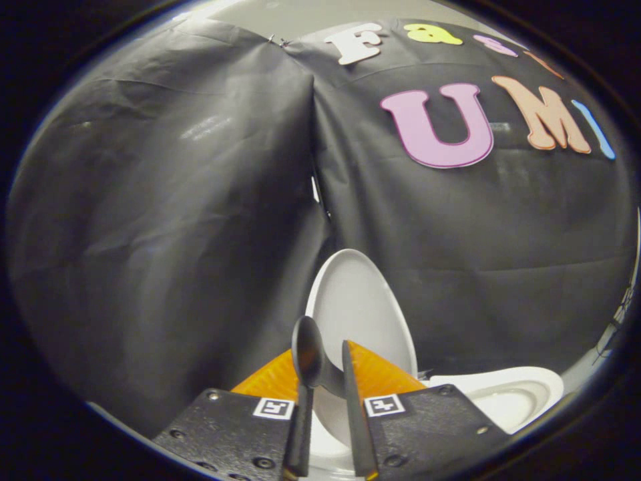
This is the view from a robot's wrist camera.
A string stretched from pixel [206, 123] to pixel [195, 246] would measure 10.8 in.
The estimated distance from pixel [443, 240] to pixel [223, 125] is 21.9 in.
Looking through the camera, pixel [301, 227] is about 18.2 in away.
